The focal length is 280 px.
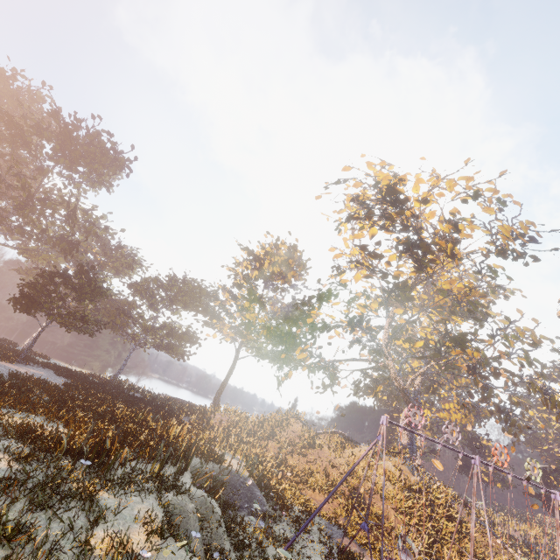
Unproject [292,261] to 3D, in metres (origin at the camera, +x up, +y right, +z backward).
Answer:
(3.42, 2.31, -50.88)

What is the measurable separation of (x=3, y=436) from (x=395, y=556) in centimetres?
1980

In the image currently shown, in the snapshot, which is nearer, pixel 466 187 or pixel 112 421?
pixel 112 421

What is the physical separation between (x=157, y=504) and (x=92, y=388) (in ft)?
58.2

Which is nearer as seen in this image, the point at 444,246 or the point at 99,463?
the point at 99,463

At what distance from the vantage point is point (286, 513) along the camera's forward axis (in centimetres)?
1465

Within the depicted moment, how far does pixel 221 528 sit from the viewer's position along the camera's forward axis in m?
9.51

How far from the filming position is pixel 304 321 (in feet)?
162

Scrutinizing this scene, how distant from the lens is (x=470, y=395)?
35844mm

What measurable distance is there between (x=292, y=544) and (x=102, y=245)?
4155 centimetres

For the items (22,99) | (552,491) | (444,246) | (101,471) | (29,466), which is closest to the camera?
(29,466)

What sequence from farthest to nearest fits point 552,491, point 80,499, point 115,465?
1. point 552,491
2. point 115,465
3. point 80,499

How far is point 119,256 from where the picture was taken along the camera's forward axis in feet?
158

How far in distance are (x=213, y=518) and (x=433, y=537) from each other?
17482 mm

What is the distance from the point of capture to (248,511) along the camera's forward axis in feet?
43.5

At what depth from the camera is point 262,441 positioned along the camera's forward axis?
2472 centimetres

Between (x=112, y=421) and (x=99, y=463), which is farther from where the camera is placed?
(x=112, y=421)

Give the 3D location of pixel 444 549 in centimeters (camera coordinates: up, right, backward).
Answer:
(-1749, 1063, -1814)

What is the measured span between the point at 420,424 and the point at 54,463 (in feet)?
50.5

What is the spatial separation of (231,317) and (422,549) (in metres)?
31.5

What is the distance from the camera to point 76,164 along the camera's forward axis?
110 ft

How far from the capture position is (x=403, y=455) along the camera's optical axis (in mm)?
29234

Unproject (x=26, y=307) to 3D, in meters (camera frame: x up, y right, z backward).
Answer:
(-2.08, -19.14, -21.16)
